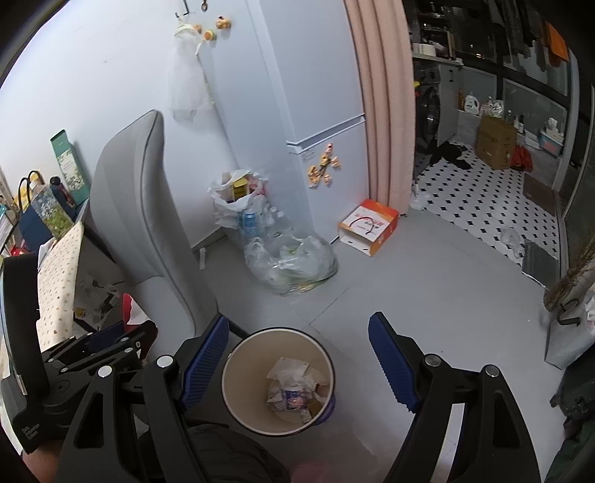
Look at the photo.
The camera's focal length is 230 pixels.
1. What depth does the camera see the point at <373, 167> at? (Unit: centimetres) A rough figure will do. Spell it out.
one hundred seven centimetres
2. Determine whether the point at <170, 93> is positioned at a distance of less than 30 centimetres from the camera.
nope
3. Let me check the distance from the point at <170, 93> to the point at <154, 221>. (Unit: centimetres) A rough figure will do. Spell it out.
eighty-eight centimetres
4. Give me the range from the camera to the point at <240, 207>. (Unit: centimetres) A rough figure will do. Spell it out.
ninety-six centimetres
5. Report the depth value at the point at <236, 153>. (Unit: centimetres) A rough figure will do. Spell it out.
one hundred eight centimetres
